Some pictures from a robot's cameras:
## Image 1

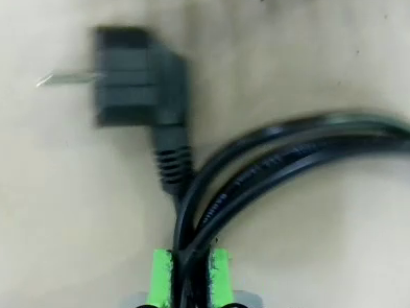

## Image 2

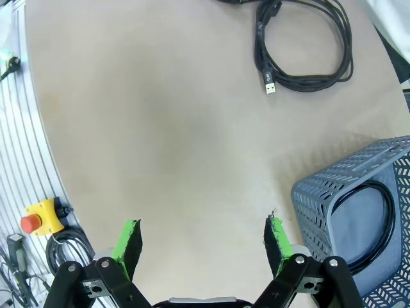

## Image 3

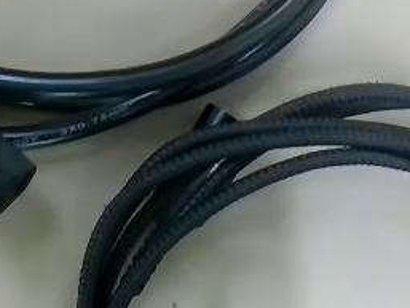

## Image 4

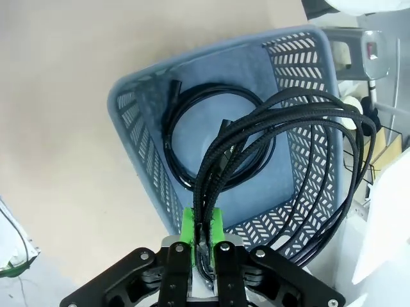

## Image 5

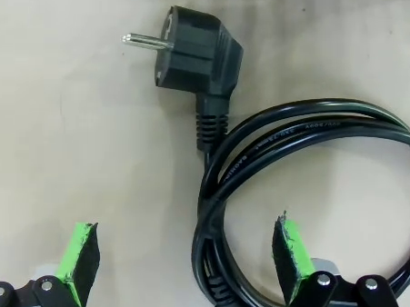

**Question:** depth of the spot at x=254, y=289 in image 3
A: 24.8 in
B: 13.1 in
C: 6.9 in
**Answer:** C

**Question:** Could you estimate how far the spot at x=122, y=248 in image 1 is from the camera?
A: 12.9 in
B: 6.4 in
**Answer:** B

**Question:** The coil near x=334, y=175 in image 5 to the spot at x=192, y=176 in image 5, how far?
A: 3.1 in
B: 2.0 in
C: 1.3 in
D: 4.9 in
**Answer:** A

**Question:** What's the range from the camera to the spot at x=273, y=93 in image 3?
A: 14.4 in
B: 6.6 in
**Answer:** B

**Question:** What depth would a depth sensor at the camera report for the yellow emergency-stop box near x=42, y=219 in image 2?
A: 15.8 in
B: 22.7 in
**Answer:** A

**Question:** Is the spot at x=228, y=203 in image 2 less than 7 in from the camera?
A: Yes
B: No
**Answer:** B

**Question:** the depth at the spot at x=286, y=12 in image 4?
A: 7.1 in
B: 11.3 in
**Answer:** B

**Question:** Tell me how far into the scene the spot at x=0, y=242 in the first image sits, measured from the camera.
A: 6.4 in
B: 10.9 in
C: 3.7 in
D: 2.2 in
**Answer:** A

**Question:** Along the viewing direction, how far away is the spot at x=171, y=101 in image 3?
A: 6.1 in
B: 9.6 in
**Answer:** A

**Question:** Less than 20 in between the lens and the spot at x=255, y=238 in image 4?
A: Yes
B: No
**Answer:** A

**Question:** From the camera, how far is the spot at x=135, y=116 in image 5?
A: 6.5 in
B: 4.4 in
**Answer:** A

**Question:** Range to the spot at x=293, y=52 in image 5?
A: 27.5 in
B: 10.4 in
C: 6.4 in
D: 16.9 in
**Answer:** C

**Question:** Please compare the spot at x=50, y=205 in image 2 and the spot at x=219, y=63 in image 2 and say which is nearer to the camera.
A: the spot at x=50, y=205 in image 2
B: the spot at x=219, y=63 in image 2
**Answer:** B

